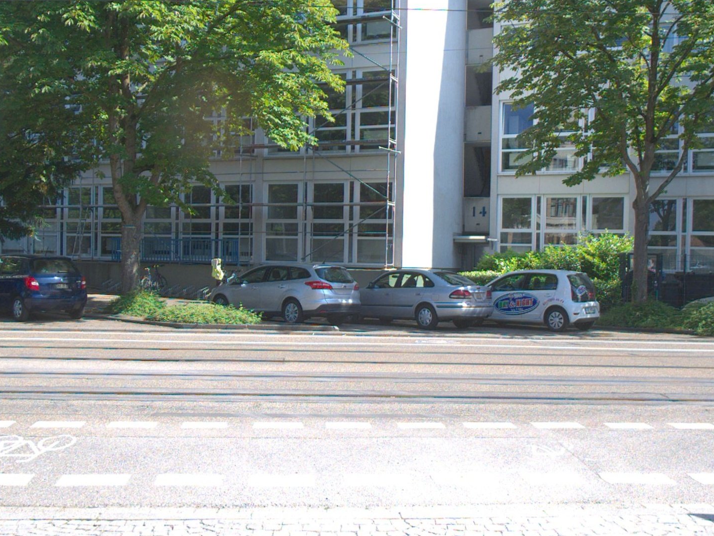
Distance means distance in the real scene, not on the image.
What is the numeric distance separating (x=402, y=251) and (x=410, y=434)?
66.5ft

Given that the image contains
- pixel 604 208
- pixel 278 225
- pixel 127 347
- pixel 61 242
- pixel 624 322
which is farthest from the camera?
pixel 604 208

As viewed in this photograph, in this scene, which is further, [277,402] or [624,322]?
[624,322]

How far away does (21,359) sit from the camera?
1205 centimetres

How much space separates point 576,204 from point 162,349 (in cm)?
2256

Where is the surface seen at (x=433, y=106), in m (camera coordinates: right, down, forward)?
(2.92, -5.86, 30.68)

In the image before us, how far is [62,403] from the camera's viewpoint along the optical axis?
28.6ft

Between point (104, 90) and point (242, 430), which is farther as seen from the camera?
point (104, 90)

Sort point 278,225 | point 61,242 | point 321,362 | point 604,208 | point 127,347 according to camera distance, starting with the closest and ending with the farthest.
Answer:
1. point 321,362
2. point 127,347
3. point 278,225
4. point 61,242
5. point 604,208

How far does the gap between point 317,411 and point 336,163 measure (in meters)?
20.7

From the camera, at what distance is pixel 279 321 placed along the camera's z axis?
2111 cm

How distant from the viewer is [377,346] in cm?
1500

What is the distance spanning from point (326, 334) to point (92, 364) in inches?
275

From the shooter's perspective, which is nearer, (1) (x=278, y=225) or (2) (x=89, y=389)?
(2) (x=89, y=389)

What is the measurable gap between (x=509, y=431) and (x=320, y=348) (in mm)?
6993

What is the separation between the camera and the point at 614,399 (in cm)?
966

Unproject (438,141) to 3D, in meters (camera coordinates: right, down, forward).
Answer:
(3.17, -4.69, 31.38)

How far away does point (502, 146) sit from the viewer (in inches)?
1328

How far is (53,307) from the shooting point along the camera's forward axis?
61.1 ft

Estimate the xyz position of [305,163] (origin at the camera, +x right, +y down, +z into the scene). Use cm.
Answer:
(-185, -356, 2889)

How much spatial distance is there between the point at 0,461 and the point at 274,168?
2366 cm

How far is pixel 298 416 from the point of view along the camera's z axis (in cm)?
834

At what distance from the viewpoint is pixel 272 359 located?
12.7 m
